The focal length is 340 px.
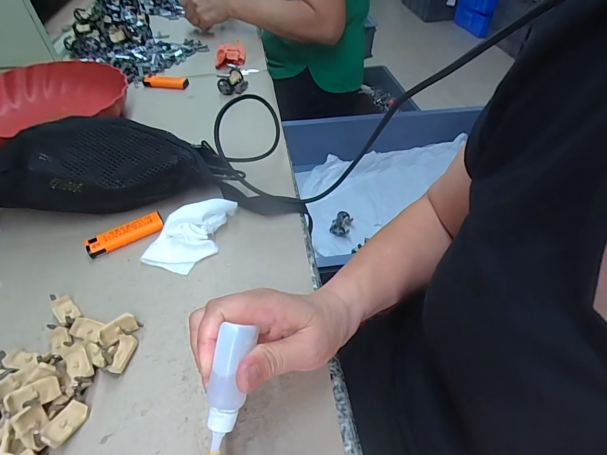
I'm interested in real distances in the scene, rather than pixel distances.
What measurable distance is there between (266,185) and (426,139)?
557 millimetres

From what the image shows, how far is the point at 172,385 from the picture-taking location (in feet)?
0.913

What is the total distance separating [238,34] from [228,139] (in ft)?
1.344

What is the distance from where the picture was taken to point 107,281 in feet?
1.154

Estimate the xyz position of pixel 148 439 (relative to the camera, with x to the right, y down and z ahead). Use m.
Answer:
(-0.114, 0.157, 0.253)

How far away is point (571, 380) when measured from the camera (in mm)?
155

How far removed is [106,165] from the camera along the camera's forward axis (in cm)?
36.8

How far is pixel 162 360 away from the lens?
292 mm

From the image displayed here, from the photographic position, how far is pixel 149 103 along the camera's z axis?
0.623 m

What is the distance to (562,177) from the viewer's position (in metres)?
0.165

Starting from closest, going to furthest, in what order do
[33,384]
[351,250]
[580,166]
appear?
[580,166], [33,384], [351,250]

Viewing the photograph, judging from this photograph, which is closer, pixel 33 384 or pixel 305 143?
pixel 33 384

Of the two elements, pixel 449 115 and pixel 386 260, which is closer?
pixel 386 260

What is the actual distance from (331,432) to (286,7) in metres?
0.791

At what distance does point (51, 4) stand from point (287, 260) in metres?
1.100

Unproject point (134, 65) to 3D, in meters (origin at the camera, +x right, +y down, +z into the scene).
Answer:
(-0.334, -0.320, 0.677)

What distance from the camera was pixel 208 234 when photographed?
37.3cm

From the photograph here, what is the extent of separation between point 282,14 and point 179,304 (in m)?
0.677

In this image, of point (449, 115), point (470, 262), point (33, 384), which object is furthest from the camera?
point (449, 115)

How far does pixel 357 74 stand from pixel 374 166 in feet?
0.847

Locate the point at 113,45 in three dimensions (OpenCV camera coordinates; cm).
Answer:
(-40.3, -38.7, 72.8)

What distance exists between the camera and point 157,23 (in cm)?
94.4
